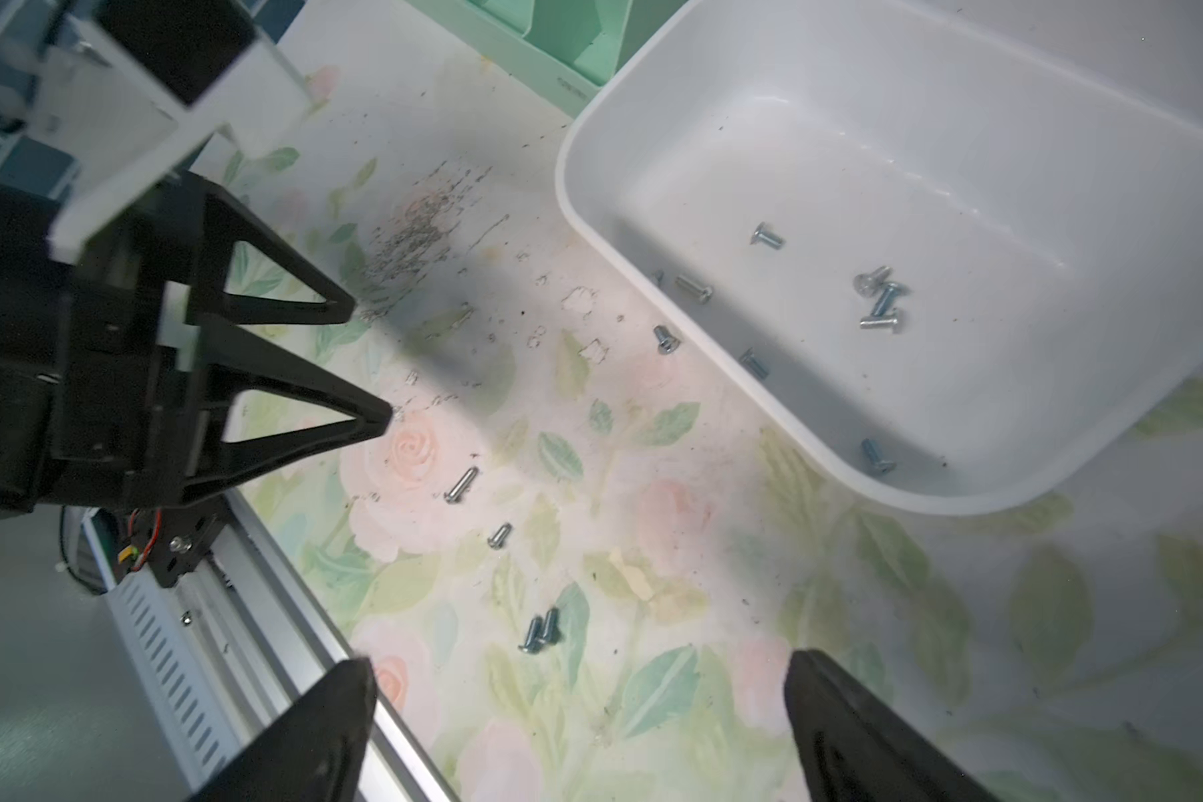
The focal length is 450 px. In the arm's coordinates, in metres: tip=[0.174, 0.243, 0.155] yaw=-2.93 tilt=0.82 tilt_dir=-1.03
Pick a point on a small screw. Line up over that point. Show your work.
Small screw: pixel (764, 235)
Where the gripper would land: (663, 607)
Gap right in the image ≈ 0.069 m
Gap up in the image ≈ 0.187 m
Image right, in the arm's axes = (cos(yaw), sin(yaw)) = (cos(-2.93), sin(-2.93)) = (-0.978, -0.210)
Image up, in the arm's axes = (-sin(yaw), cos(yaw)) = (0.210, -0.978)
Move = gap right · image right + gap up · image up = 0.069 · (-0.978, -0.210) + 0.187 · (0.210, -0.978) = (-0.028, -0.197) m
New position = tip + move = (0.174, 0.243) + (-0.028, -0.197) = (0.146, 0.046) m
Length of the move = √((-0.028)² + (-0.197)²) = 0.199 m
Lined up already (within 0.02 m)? 0.199 ≥ 0.02, so no
